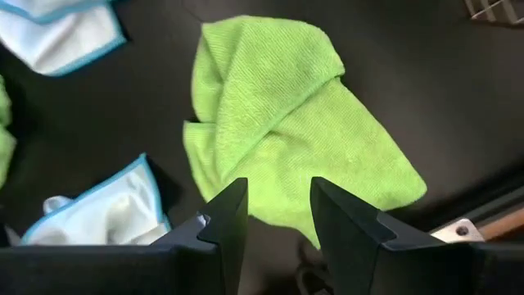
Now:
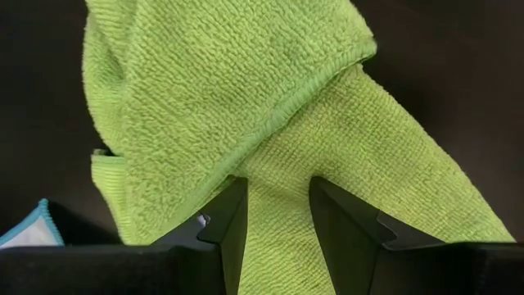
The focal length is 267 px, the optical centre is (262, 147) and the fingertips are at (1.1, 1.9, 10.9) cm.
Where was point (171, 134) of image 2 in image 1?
[244, 107]
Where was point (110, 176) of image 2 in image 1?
[195, 134]
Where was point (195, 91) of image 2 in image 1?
[258, 86]
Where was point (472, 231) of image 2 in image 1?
[392, 163]
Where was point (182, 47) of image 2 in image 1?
[254, 65]
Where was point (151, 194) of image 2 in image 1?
[230, 138]
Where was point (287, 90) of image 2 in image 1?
[303, 88]
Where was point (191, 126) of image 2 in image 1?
[255, 104]
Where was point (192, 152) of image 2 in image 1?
[254, 117]
